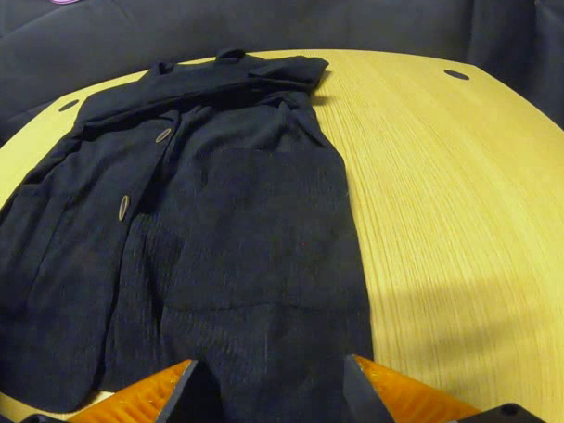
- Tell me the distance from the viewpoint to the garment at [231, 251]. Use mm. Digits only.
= 188
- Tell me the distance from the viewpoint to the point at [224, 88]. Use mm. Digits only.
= 338
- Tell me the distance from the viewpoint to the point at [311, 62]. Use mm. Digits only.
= 420
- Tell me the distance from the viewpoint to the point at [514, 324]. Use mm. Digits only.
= 142
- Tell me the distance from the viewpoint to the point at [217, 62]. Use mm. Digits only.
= 444
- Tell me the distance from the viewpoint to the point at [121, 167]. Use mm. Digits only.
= 274
